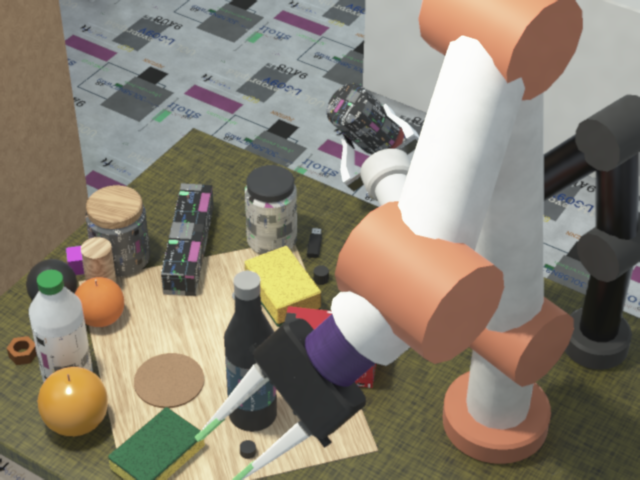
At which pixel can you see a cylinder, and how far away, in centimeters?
(98,259), 175.3 centimeters

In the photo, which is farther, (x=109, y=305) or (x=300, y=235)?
(x=300, y=235)

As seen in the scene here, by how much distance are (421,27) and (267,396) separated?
1.879 ft

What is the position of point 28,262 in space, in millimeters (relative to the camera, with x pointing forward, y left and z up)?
(2292, 495, -38)

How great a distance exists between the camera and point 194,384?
5.546 feet

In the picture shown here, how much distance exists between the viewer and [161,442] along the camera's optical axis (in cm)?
159.8

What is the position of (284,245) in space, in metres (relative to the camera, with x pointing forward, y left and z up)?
(1.852, 0.049, -0.008)

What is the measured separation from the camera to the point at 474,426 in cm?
160.8

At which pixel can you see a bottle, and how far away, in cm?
(241, 360), 155.4 cm

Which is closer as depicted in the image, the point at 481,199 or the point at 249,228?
the point at 481,199

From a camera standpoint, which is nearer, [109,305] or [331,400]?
[331,400]

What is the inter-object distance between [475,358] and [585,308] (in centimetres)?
21.0

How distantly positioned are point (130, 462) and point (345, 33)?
200.3 centimetres

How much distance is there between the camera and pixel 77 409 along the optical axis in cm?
158.8

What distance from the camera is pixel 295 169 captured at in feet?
9.89

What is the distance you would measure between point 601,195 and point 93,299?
2.129 ft

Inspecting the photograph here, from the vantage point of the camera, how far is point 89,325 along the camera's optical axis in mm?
1751

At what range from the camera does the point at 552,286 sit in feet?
6.00

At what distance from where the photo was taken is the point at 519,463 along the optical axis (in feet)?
5.29
